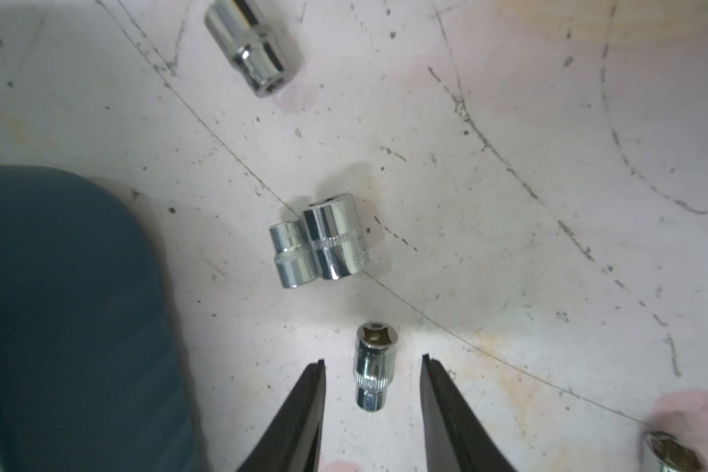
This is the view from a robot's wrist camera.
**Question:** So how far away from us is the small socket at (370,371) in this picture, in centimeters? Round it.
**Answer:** Looks like 11 centimeters.

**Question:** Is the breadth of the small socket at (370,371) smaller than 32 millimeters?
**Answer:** Yes

